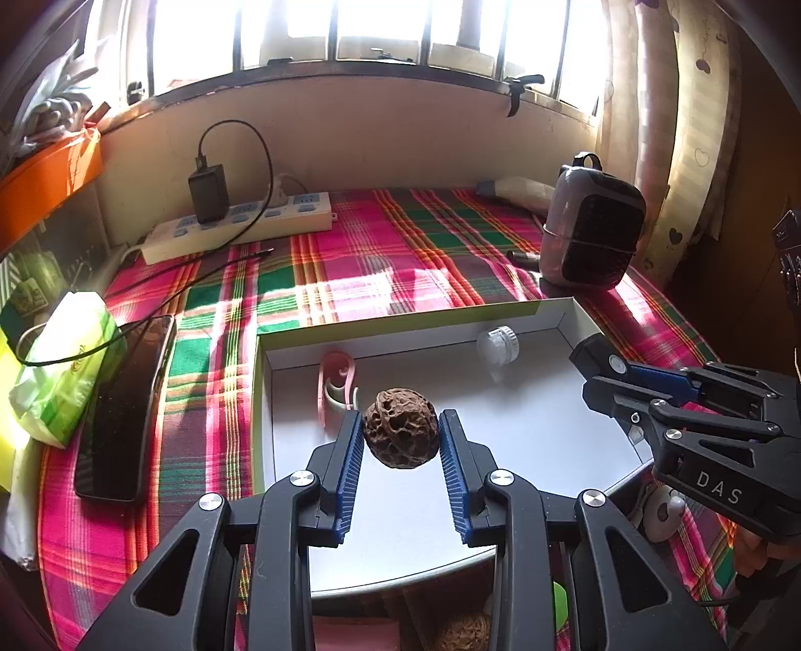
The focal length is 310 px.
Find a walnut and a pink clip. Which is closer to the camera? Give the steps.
Walnut: at (400, 435), depth: about 10.3 cm
Pink clip: at (337, 381), depth: about 17.9 cm
Comparison: 10.3 < 17.9
Closer: walnut
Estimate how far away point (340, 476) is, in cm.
7.9
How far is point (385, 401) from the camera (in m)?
0.109
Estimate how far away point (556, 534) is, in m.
0.061
